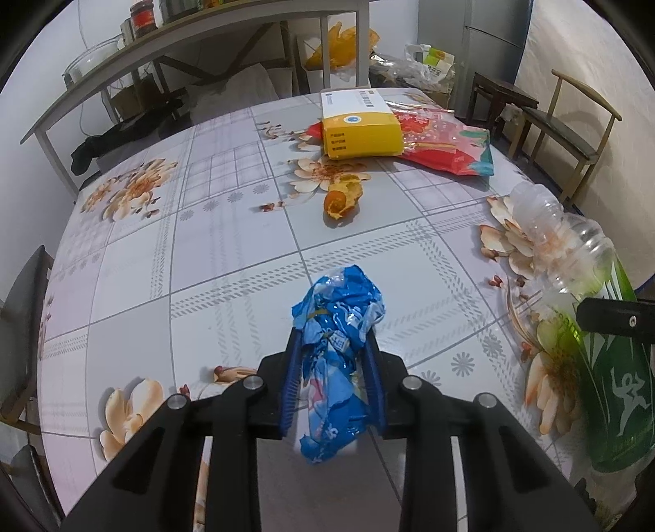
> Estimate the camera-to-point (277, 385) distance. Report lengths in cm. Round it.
about 8 cm
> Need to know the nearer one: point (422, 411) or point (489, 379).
point (422, 411)
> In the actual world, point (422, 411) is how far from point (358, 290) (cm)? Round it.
about 7 cm
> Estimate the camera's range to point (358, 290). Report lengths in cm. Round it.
about 12 cm
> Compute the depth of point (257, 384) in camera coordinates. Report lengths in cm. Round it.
about 8 cm
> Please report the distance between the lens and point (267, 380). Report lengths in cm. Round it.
about 8 cm
